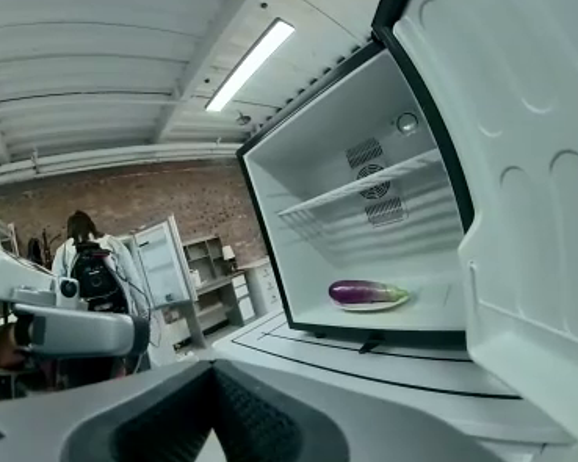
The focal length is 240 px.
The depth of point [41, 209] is 69.0 inches.
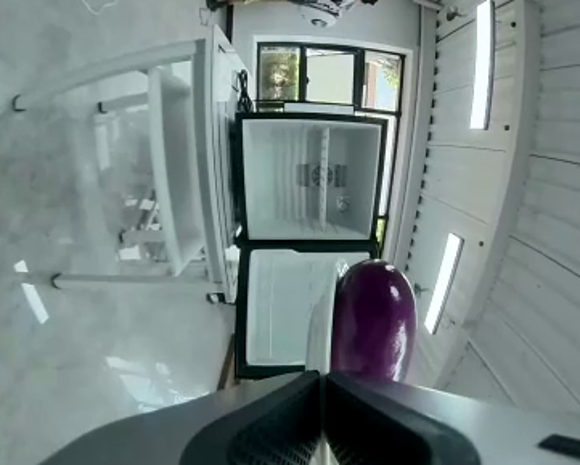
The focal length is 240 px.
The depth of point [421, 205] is 137.9 inches.
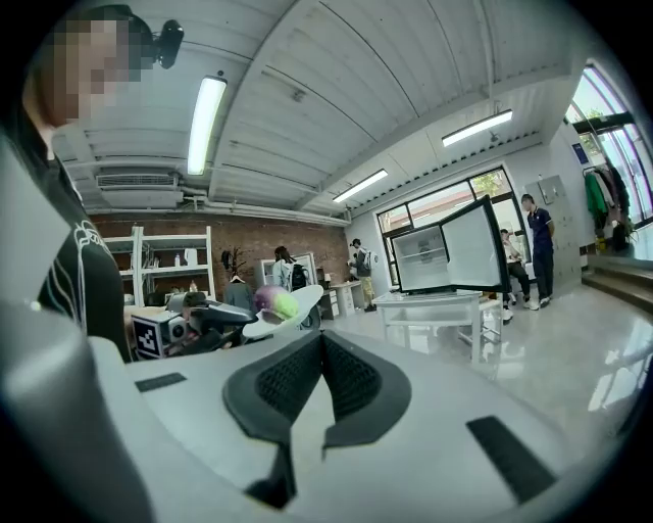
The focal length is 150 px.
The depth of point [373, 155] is 84.5 inches.
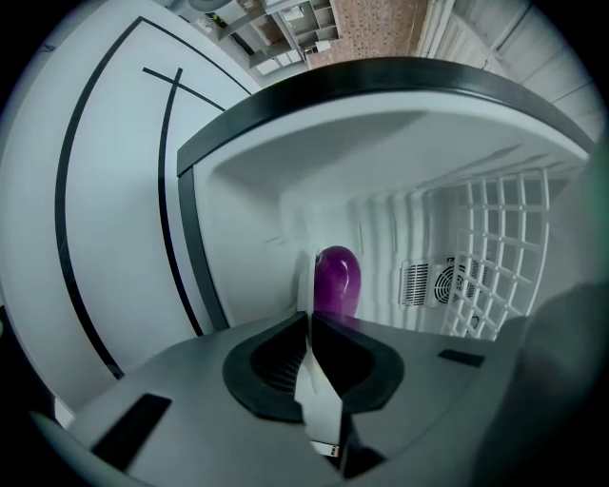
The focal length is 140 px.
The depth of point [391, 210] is 9.1 inches.
